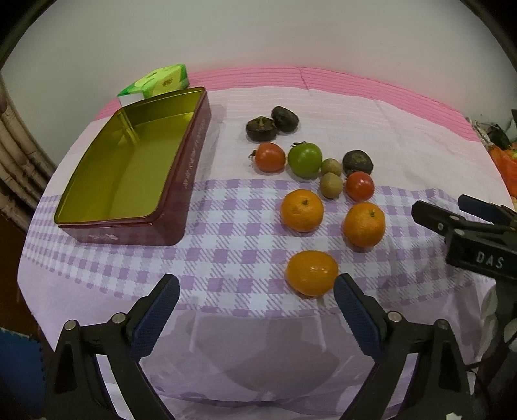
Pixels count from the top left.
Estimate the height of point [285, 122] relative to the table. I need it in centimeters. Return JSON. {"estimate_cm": 1.9}
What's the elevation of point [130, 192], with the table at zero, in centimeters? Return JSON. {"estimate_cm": 0.0}
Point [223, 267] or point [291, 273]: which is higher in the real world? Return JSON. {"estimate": "point [291, 273]"}
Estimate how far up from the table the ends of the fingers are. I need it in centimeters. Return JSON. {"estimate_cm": 3.3}
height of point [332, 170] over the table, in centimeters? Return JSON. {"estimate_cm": 1.8}
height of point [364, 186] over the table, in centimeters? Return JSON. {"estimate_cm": 2.0}
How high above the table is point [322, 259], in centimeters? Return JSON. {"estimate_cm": 2.5}
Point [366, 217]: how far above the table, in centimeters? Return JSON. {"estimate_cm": 2.8}
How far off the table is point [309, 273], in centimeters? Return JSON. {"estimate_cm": 2.6}
